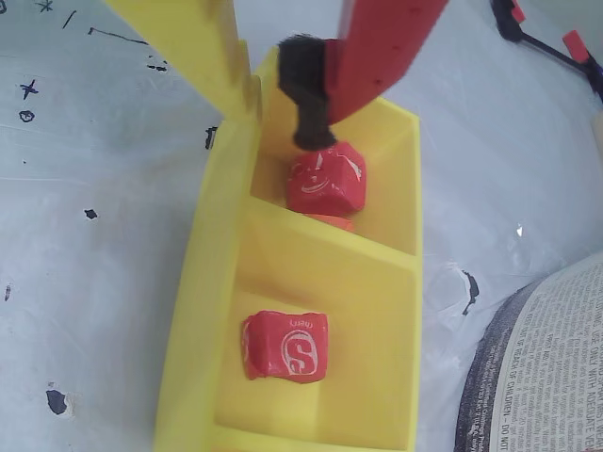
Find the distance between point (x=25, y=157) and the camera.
It's roughly 11.8 cm from the lens.
